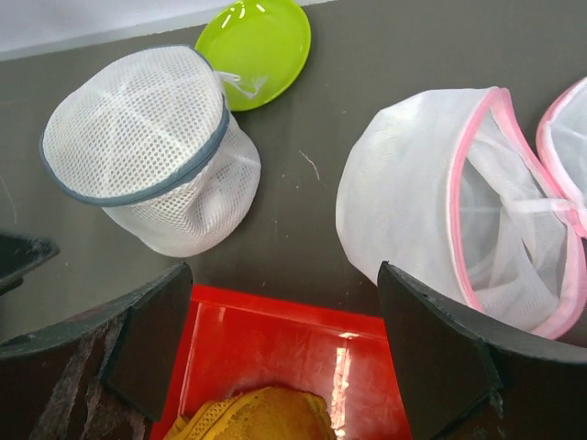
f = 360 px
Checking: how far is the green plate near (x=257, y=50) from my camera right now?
Around 42.5 cm
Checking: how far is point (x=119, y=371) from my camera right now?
Around 8.6 cm
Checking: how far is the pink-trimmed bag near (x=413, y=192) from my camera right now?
Around 24.6 cm
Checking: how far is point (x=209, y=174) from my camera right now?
Around 29.5 cm
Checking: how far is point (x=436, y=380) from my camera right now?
Around 9.3 cm
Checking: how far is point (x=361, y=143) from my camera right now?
Around 31.3 cm
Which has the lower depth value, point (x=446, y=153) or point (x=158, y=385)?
Point (x=158, y=385)
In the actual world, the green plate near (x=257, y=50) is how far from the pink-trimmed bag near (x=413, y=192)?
Around 28.5 cm
